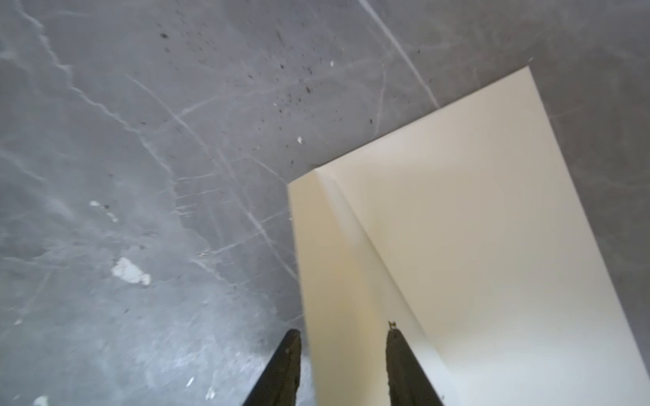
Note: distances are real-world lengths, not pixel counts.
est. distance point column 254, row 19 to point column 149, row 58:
4.7 centimeters
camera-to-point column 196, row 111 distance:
11.5 centimeters
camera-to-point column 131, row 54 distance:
11.3 centimeters
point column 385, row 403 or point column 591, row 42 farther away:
Point column 591, row 42
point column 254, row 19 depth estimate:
11.5 centimeters
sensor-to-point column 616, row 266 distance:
12.8 centimeters
